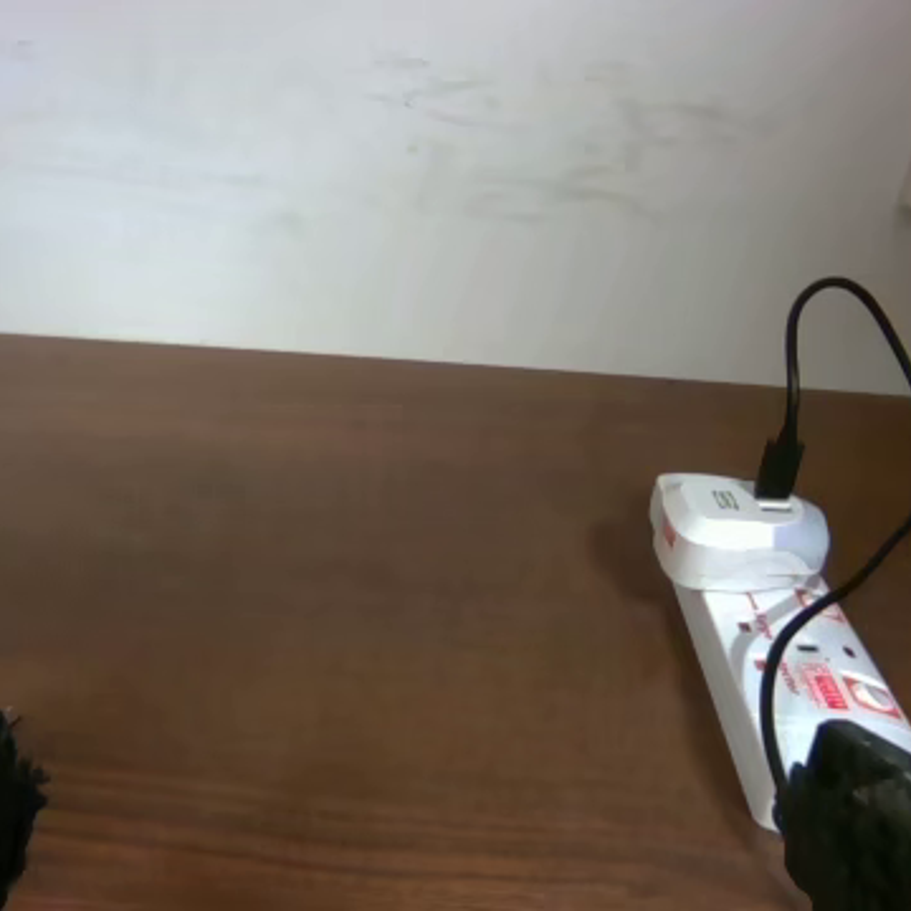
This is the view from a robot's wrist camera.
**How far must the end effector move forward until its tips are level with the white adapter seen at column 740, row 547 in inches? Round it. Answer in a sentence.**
The approach depth from the fingertips to the white adapter seen at column 740, row 547 is about 9in.

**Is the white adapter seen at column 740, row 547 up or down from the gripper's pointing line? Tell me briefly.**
Shift down.

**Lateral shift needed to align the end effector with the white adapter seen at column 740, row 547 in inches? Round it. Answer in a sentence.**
Seen from the wrist camera, the white adapter seen at column 740, row 547 is offset from the fingertips by 5in right.

